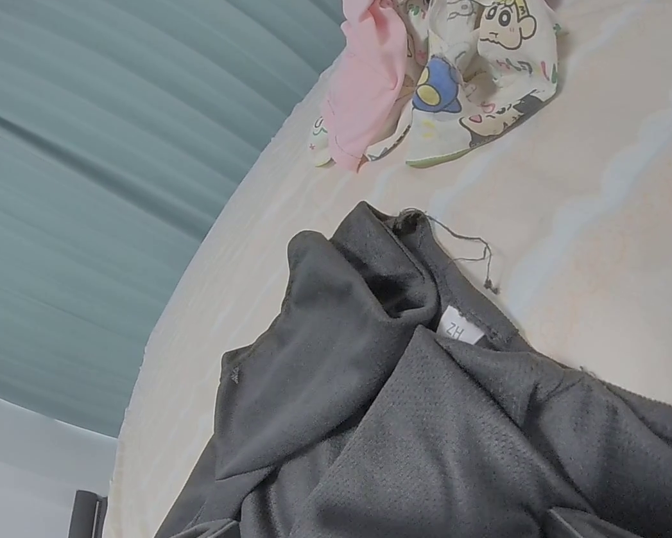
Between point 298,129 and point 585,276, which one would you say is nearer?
point 585,276

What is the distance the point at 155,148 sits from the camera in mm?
1398

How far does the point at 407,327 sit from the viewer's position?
12.0 centimetres

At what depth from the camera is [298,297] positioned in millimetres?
199

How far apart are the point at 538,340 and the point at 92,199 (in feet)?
5.933

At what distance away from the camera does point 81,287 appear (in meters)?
1.569

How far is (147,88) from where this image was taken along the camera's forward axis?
1281 mm

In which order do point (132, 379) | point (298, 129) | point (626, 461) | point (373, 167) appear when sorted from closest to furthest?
point (626, 461) → point (373, 167) → point (298, 129) → point (132, 379)

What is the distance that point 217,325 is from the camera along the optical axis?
428 mm

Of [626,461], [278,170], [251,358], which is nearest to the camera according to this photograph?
[626,461]

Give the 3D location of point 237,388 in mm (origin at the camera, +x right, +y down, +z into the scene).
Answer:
(-68, 78, 213)

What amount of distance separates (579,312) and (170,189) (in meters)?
1.676

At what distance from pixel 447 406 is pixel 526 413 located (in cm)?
2.4

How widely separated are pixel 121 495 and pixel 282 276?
69.1 centimetres

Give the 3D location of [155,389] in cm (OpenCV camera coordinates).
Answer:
(-41.4, 24.6, 67.5)

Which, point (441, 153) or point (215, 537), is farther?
point (441, 153)

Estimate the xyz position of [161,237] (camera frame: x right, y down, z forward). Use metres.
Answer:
(-0.839, -0.178, 1.572)

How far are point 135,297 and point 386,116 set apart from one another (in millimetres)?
1803

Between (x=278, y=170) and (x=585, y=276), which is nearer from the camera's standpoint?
(x=585, y=276)

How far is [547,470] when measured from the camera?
0.064 meters

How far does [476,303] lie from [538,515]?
0.244 ft

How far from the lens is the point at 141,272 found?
1.622m

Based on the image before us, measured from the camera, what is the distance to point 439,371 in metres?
0.097
